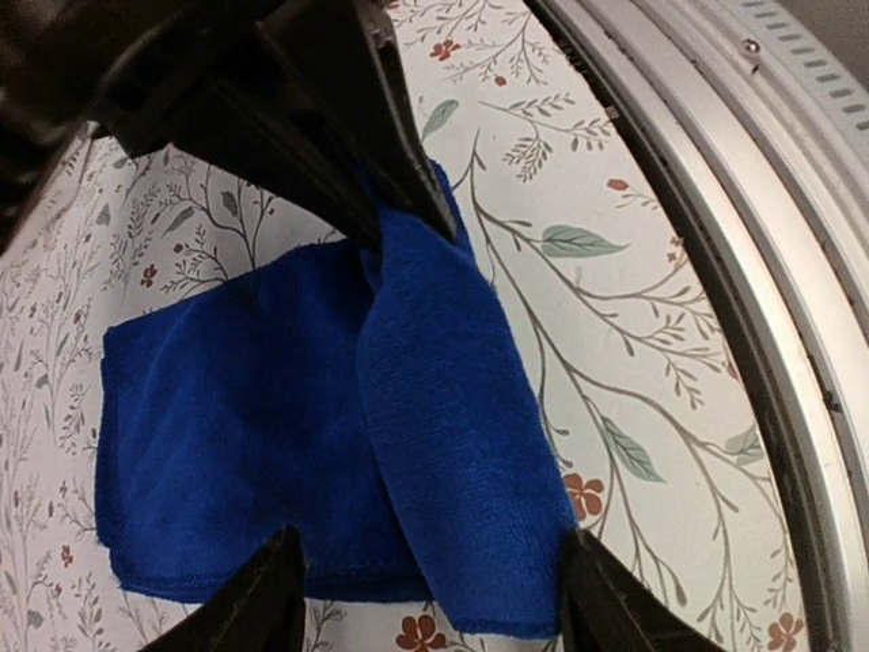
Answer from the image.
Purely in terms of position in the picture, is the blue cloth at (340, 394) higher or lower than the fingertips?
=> higher
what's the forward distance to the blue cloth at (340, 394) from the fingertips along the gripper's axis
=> 7.8 cm
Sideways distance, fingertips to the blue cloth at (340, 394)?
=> left 3.5 cm
